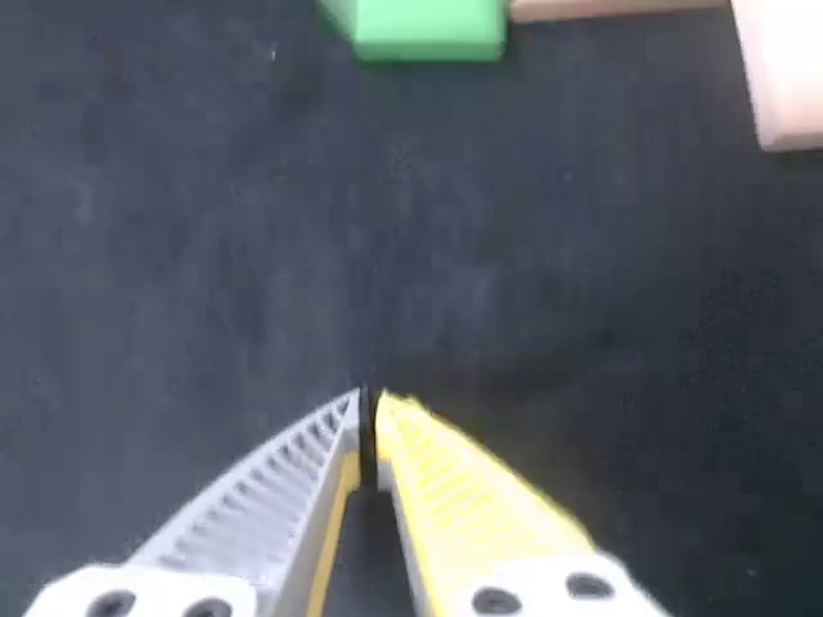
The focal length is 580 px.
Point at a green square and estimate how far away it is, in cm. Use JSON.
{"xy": [418, 27], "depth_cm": 13.4}
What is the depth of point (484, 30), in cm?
13.3
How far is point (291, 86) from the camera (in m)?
0.14
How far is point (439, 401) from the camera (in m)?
0.13
